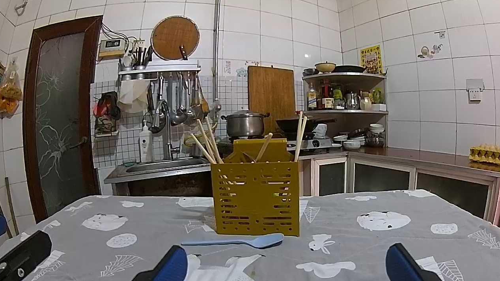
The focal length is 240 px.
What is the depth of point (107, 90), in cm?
125.3
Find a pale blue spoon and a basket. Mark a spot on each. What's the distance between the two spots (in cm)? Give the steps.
Pale blue spoon: pixel (267, 240), depth ≈ 38.0 cm
Basket: pixel (256, 197), depth ≈ 40.7 cm
Difference in the image plane ≈ 6.9 cm
Depth difference = 40.7 − 38.0 = 2.7 cm
Straight-line distance = √(difference in the image plane² + depth difference²) = √(6.9² + 2.7²) = 7.4 cm
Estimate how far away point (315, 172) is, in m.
1.554
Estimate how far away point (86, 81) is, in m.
1.155
